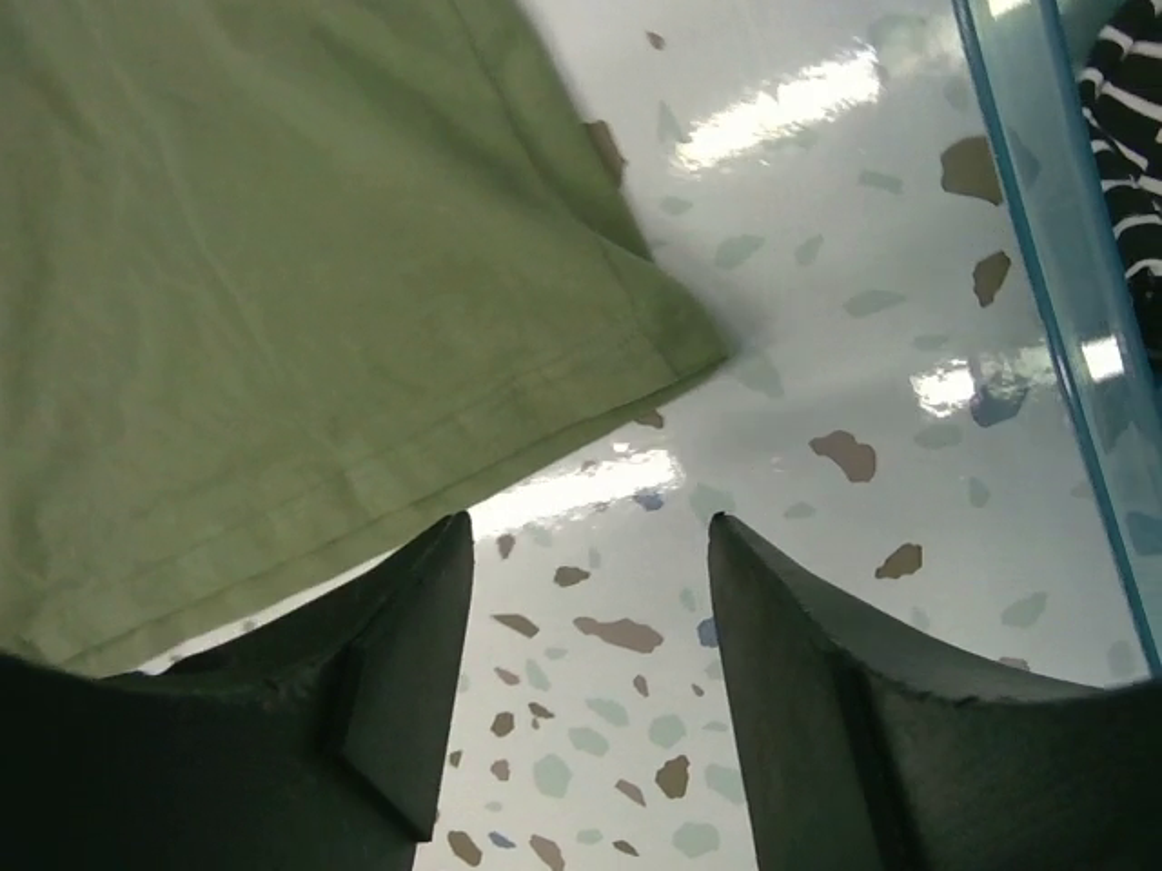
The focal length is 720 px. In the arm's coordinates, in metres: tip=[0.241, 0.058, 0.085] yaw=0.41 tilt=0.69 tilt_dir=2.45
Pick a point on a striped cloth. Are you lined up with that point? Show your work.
Striped cloth: at (1119, 82)
Where the gripper would land, going straight down: (678, 443)
Offset right in the picture ≈ 0.094 m
Offset up in the picture ≈ 0.090 m
Picture right, in the arm's axes = (cos(yaw), sin(yaw)) = (cos(0.41), sin(0.41)) = (0.917, 0.399)
Picture up, in the arm's axes = (-sin(yaw), cos(yaw)) = (-0.399, 0.917)
Move = offset right × picture right + offset up × picture up = 0.094 × (0.917, 0.399) + 0.090 × (-0.399, 0.917) = (0.050, 0.120) m
Target = tip + move = (0.241, 0.058) + (0.050, 0.120) = (0.291, 0.178) m
Length of the move = √(0.050² + 0.120²) = 0.130 m
Lined up (within 0.02 m)? 0.130 ≥ 0.02, so no
